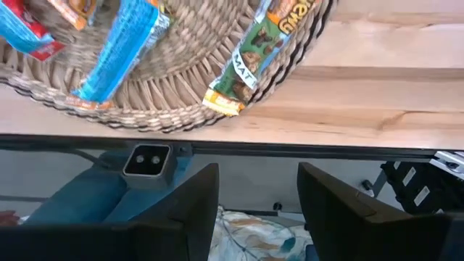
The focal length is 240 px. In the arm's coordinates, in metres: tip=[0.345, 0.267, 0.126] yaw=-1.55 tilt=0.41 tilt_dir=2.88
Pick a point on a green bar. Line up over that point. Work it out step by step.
Green bar: pixel (259, 54)
Going straight down, the gripper lands at: (266, 62)
Offset right in the image ≈ -0.006 m
Offset up in the image ≈ 0.008 m
Image right, in the arm's axes = (cos(yaw), sin(yaw)) = (cos(-1.55), sin(-1.55)) = (0.021, -1.000)
Image up, in the arm's axes = (-sin(yaw), cos(yaw)) = (1.000, 0.021)
Move = offset right × image right + offset up × image up = -0.006 × (0.021, -1.000) + 0.008 × (1.000, 0.021) = (0.008, 0.006) m
Goal = tip + move = (0.345, 0.267) + (0.008, 0.006) = (0.353, 0.273) m
Distance to move = √(0.008² + 0.006²) = 0.010 m
Already lined up (within 0.02 m)? 0.010 < 0.02, so yes
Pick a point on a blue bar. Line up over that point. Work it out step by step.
Blue bar: pixel (119, 50)
Going straight down, the gripper lands at: (266, 62)
Offset right in the image ≈ -0.115 m
Offset up in the image ≈ 0.008 m
Image right, in the arm's axes = (cos(yaw), sin(yaw)) = (cos(-1.55), sin(-1.55)) = (0.021, -1.000)
Image up, in the arm's axes = (-sin(yaw), cos(yaw)) = (1.000, 0.021)
Move = offset right × image right + offset up × image up = -0.115 × (0.021, -1.000) + 0.008 × (1.000, 0.021) = (0.006, 0.115) m
Goal = tip + move = (0.345, 0.267) + (0.006, 0.115) = (0.351, 0.382) m
Distance to move = √(0.006² + 0.115²) = 0.115 m
Already lined up (within 0.02 m)? 0.115 ≥ 0.02, so no
